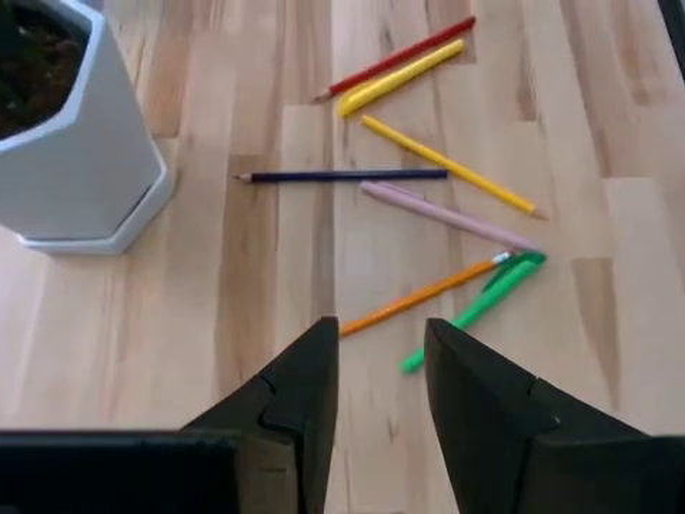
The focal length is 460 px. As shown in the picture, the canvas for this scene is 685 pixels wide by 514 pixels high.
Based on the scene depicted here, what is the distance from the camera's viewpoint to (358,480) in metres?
0.31

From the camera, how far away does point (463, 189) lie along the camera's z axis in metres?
0.38

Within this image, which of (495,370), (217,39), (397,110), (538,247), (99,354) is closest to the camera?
(495,370)

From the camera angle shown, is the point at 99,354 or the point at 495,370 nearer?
the point at 495,370

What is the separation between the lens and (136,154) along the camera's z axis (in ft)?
1.06

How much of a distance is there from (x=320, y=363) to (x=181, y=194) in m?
0.34

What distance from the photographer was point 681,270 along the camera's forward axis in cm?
35.5

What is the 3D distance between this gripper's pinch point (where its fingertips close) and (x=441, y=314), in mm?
246

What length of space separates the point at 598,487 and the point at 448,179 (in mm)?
354

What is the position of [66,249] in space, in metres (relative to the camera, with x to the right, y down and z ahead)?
(-0.209, -0.006, 0.350)

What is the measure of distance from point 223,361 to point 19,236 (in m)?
0.17

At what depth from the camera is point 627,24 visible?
43.7cm

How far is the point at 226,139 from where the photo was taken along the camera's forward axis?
400 millimetres

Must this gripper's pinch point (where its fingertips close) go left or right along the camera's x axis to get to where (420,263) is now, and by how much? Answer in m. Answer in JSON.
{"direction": "right", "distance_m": 0.049}

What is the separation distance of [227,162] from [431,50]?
21.5 centimetres

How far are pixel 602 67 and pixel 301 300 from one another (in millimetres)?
348

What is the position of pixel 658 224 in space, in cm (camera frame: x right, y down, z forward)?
(25.6, -2.6, 36.8)

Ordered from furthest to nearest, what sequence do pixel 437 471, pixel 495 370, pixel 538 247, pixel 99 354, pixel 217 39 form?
pixel 217 39, pixel 538 247, pixel 99 354, pixel 437 471, pixel 495 370

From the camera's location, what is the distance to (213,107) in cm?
41.1

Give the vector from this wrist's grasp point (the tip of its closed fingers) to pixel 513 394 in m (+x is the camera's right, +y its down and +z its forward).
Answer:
(0.015, 0.001, -0.039)

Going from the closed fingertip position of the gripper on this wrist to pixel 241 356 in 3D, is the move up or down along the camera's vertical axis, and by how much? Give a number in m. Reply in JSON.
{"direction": "down", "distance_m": 0.052}

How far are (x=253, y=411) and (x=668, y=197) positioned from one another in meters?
0.43

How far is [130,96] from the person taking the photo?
30.2cm

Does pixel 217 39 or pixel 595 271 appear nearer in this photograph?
pixel 595 271

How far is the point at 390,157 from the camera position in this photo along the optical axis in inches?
15.44

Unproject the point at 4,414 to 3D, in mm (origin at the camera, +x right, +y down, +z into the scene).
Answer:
(-239, 112, 324)

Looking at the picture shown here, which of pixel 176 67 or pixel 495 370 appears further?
pixel 176 67
